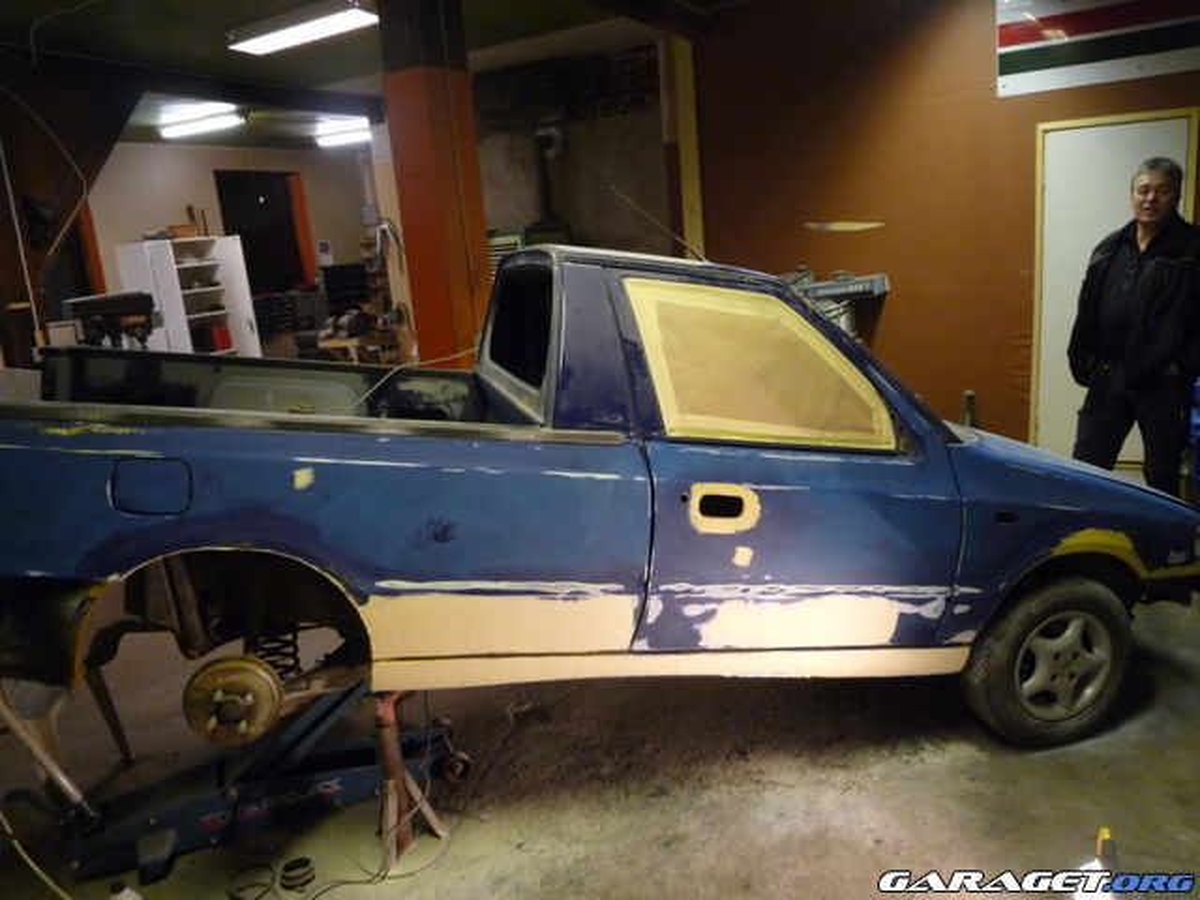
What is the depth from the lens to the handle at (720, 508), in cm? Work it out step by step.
Edge pixels: (688, 508), (762, 508)
Actual span across the line of sight: about 19.8 cm
Apparent span = 762 - 688 = 74 px
Focal length: about 870 px
Depth = focal length * actual span / apparent span = 870 * 19.8 / 74 = 232.8 cm
